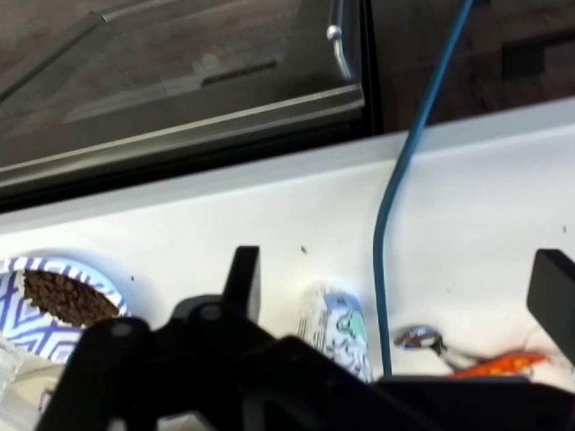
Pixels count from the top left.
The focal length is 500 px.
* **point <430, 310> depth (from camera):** 47 cm.
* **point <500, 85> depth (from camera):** 47 cm.
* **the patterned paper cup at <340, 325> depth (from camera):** 41 cm.
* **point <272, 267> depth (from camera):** 46 cm.
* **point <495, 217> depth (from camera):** 39 cm.
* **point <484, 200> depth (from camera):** 39 cm.
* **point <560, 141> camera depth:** 35 cm.
